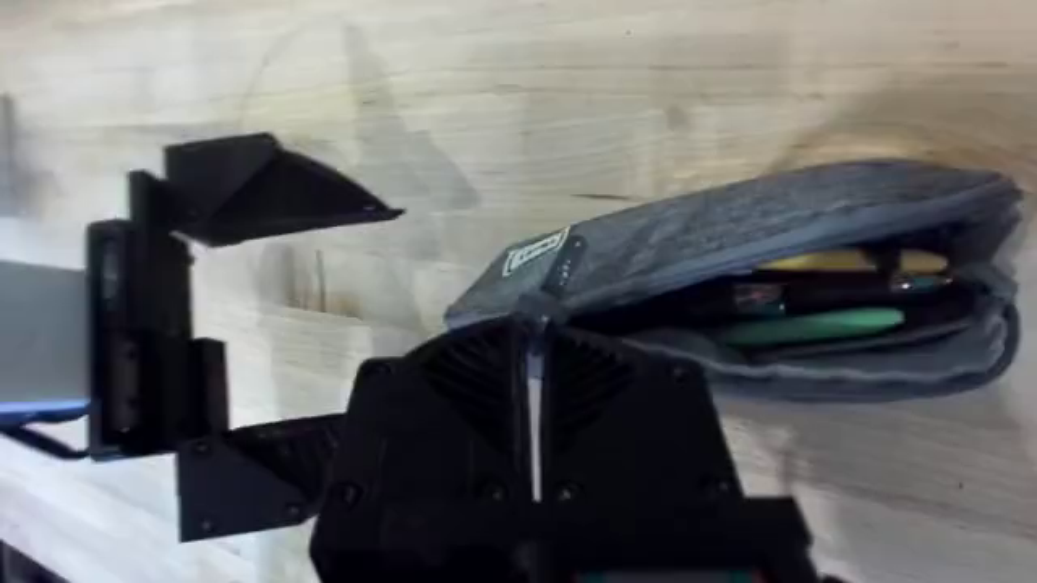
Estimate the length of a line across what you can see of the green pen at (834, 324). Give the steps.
Physical size ~ 6.9 cm
Edges: (717, 337), (905, 317)
Size in the image = sqrt((905 - 717)**2 + (337 - 317)**2) = 189 px
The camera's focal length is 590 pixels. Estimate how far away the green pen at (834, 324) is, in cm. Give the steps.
Distance = focal length * physical size / size in the image = 590 * 6.9 / 189 = 21.5 cm
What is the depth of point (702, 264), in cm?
21.3
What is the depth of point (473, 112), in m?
0.353
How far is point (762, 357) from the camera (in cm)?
23.8
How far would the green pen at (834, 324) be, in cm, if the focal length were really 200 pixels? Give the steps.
Distance = focal length * physical size / size in the image = 200 * 6.9 / 189 = 7.3 cm
